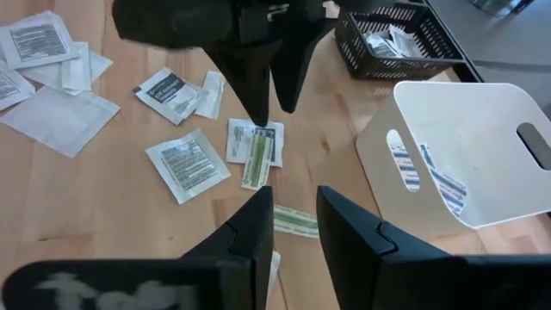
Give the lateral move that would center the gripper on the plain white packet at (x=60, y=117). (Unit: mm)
left: 192
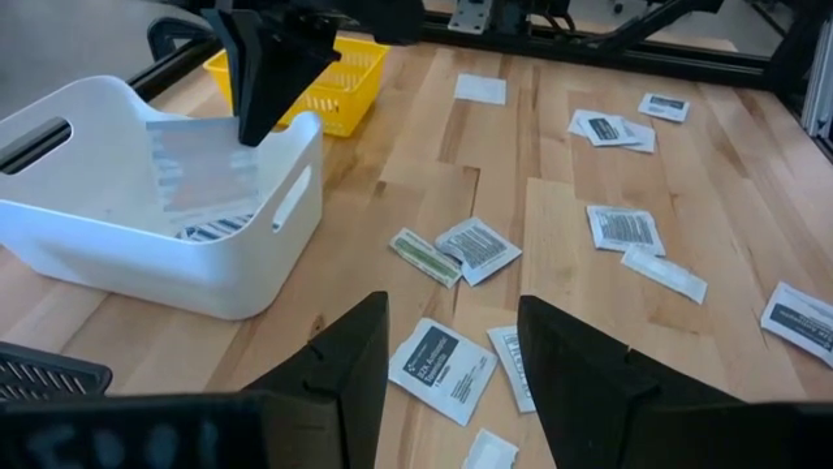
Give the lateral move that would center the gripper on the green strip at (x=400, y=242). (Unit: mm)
left: 26
